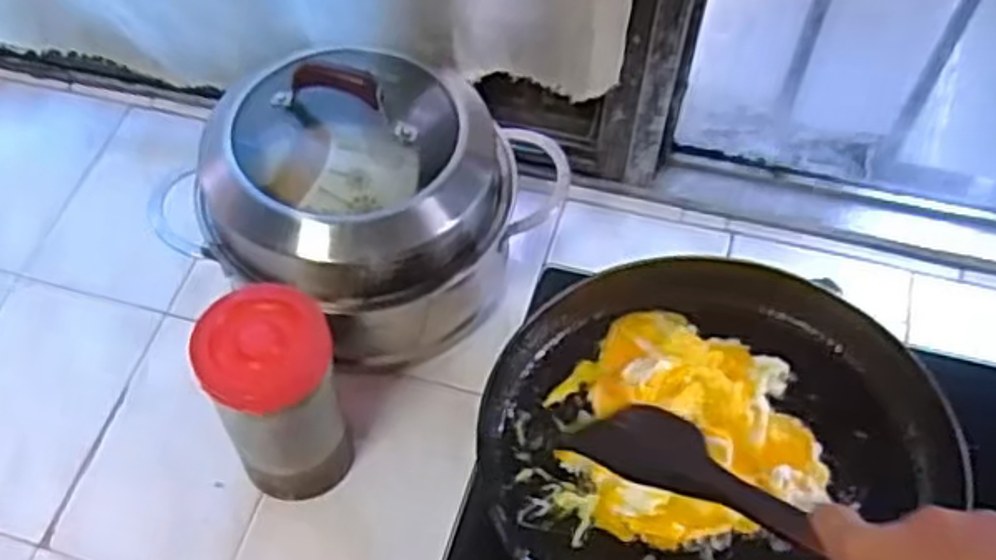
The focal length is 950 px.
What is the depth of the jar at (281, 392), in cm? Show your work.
Opposite edges: (246, 285), (290, 500)
Actual span ≈ 15.4 cm
Apparent span = √((290 − 246)² + (500 − 285)²) = 219 px
Distance = focal length × actual span ÷ apparent span = 950 × 15.4 ÷ 219 = 66.8 cm
